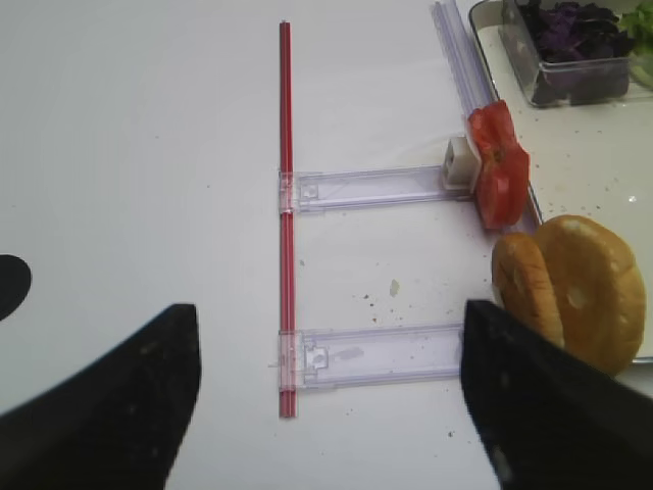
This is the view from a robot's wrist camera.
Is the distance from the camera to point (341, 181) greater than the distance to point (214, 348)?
yes
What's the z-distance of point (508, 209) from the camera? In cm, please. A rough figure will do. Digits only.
34
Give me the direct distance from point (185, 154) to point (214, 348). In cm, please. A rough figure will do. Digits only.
18
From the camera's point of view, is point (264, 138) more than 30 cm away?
yes
